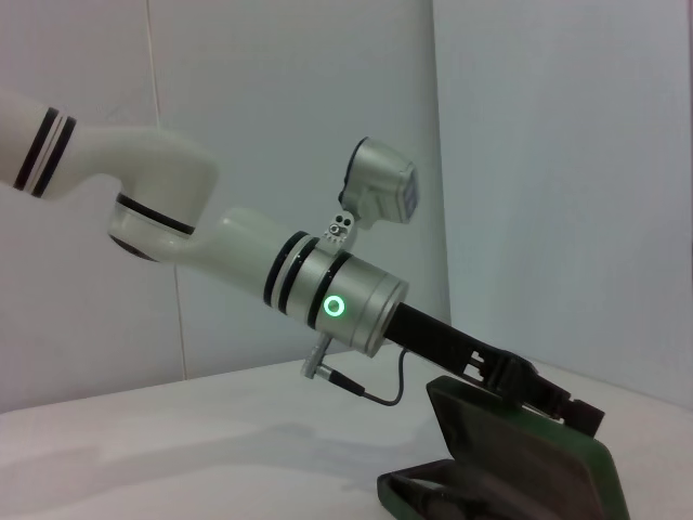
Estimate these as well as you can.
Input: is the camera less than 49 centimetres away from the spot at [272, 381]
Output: No.
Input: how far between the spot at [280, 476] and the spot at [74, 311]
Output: Around 36.3 centimetres.
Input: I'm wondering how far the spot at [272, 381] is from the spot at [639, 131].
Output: Around 46.2 centimetres.
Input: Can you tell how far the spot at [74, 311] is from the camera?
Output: Around 74.3 centimetres.
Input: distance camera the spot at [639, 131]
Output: Around 58.6 centimetres.
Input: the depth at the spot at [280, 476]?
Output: Around 51.4 centimetres.
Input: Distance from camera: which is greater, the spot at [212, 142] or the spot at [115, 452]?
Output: The spot at [212, 142].
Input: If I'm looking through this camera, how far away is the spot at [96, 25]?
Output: Around 72.9 centimetres.
